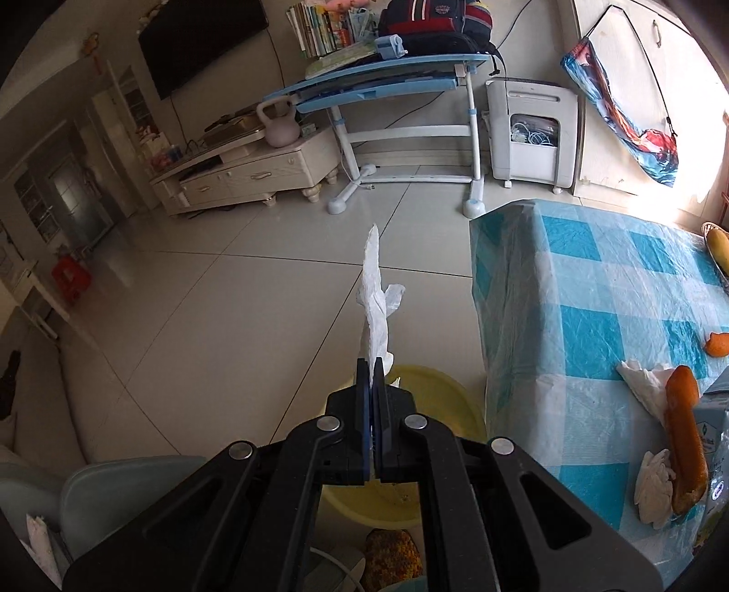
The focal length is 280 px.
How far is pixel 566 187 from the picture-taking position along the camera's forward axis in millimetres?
881

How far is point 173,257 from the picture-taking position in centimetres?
142.6

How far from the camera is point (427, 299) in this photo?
76.3 cm

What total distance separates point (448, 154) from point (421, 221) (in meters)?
0.520

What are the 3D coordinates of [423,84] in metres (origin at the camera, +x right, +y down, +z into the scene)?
(0.178, -0.618, 0.637)

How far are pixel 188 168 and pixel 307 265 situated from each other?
1.437 m

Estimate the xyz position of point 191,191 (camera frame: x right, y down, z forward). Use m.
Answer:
(-1.183, -0.719, 1.578)

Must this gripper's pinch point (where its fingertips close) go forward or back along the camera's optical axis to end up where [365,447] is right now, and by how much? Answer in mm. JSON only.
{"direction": "back", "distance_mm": 59}

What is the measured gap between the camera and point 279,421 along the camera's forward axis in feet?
2.042

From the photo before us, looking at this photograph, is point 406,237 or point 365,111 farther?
point 365,111

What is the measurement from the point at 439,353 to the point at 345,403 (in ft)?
1.948

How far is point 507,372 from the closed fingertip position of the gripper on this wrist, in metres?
0.133

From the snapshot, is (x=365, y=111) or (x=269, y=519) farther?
(x=365, y=111)

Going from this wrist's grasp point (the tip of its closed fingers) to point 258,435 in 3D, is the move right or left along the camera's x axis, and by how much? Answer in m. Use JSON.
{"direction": "left", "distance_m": 0.261}

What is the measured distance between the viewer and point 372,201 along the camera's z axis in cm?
118.3

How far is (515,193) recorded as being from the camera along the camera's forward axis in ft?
3.225

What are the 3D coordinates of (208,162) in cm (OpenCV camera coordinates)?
(-100.2, -86.4, 147.6)

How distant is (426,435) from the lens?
0.071m

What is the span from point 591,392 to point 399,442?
142mm

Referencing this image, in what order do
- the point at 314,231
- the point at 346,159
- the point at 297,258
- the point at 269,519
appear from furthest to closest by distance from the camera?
the point at 346,159 > the point at 314,231 > the point at 297,258 > the point at 269,519

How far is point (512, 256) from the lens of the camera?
0.259m

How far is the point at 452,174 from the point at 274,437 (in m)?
1.242

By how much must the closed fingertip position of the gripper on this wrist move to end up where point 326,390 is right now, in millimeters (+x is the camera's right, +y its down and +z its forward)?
(-89, 193, 523)

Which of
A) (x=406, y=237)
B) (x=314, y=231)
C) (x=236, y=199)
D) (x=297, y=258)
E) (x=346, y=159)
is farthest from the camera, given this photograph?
(x=236, y=199)

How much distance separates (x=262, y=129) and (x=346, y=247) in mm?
743

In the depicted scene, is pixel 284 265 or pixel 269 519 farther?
pixel 284 265

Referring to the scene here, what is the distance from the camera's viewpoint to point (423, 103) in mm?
1047
